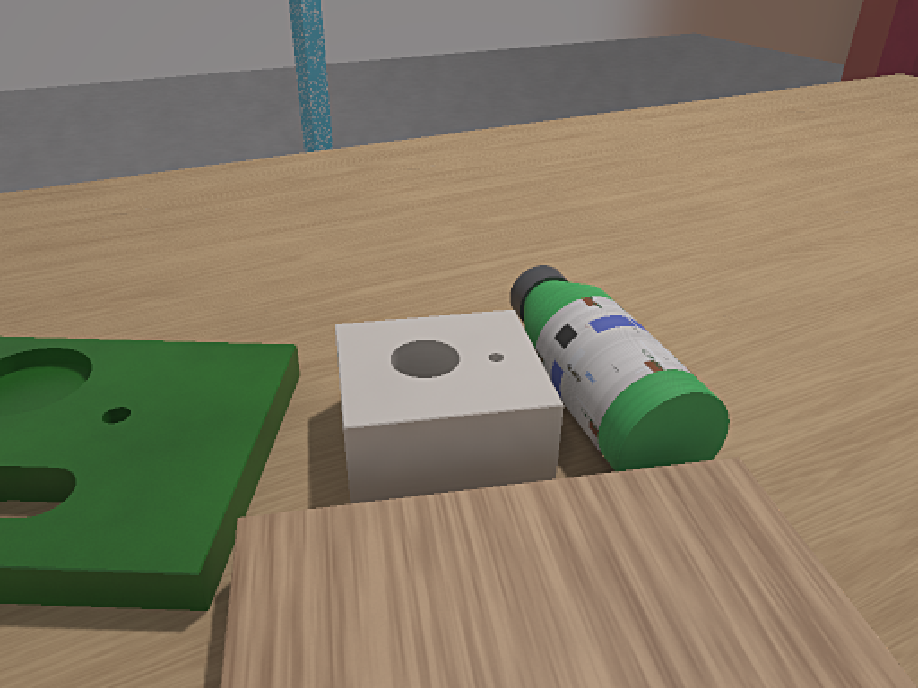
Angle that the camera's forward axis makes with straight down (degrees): 58
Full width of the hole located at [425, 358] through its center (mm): 27
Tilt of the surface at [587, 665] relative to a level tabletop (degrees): 0
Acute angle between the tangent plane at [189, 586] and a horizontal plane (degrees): 90
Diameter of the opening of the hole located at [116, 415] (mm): 11
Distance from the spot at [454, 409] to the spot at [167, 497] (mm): 102
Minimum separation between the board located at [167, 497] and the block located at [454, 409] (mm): 23
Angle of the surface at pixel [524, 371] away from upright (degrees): 90
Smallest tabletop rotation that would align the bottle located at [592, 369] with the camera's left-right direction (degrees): 72
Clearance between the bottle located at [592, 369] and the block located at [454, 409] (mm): 6
